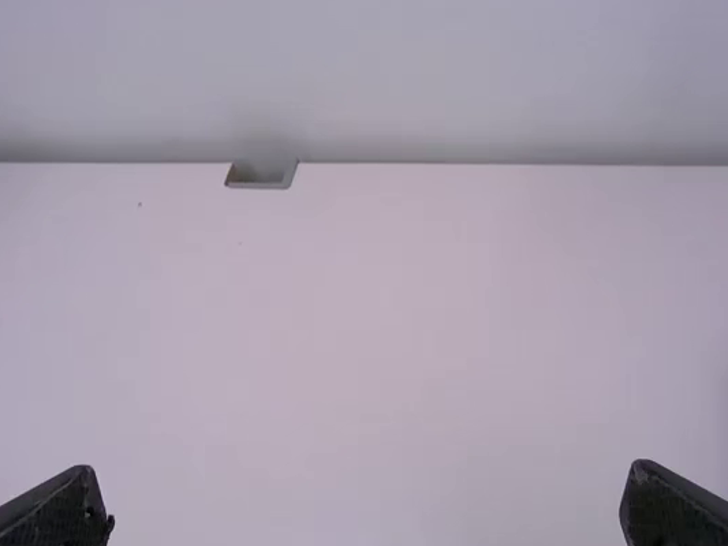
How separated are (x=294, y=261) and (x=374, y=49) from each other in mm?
172

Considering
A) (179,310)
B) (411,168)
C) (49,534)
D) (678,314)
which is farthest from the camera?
(411,168)

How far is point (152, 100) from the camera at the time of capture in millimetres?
491

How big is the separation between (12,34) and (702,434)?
1.965 feet

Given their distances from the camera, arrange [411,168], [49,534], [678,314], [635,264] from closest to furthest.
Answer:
[49,534], [678,314], [635,264], [411,168]

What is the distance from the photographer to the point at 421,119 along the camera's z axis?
45.3cm

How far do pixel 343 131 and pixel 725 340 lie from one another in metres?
0.330

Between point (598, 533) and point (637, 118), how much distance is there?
30.2 centimetres

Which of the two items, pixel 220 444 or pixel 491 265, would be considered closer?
pixel 220 444

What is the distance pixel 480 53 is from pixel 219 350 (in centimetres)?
28.8

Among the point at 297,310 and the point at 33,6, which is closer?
the point at 297,310

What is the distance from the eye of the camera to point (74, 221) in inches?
19.55

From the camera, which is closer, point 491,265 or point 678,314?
point 678,314

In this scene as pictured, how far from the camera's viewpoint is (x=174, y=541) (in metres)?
0.316

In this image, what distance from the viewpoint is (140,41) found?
445 mm

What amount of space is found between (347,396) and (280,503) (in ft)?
0.254

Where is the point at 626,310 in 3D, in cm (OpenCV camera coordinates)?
(17.2, 2.5, 35.1)

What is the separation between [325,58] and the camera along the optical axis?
0.424m

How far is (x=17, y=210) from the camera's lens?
0.521 metres

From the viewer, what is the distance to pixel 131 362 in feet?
1.297

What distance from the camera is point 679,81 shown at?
38.5cm

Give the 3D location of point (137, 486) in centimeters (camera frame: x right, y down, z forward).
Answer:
(-14.8, 13.9, 33.9)

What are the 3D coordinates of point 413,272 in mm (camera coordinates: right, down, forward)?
(36, 0, 398)
